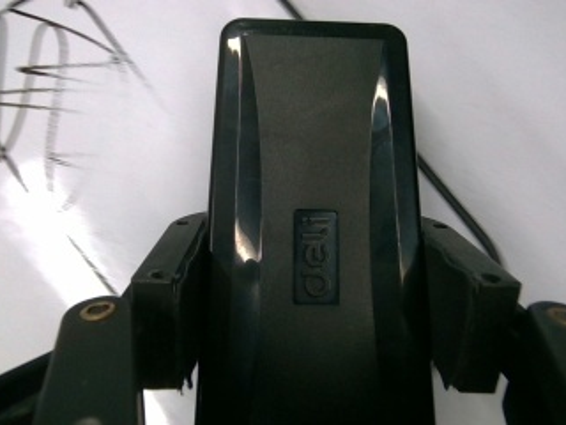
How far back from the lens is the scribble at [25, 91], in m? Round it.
About 0.13 m
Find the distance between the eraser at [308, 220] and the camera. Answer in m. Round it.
About 0.08 m
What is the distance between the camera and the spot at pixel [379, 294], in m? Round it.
About 0.08 m
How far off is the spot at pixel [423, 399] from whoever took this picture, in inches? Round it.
About 3 in
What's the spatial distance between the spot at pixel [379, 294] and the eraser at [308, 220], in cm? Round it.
About 2 cm
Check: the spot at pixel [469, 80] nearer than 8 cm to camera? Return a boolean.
False
